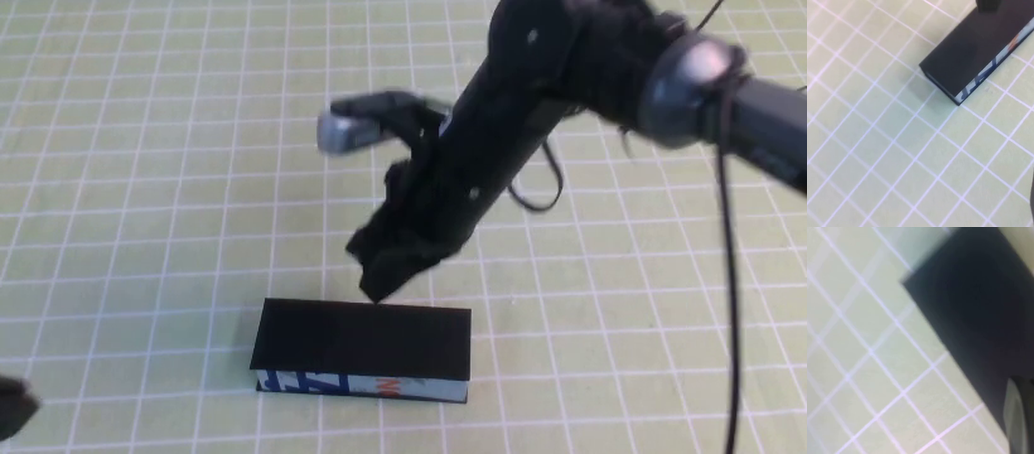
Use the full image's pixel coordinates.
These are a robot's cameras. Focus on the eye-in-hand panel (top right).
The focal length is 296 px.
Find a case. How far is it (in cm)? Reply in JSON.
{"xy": [984, 44], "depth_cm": 35.8}
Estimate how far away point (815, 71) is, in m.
0.454
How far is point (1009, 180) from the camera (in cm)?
35.5
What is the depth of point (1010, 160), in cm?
36.0
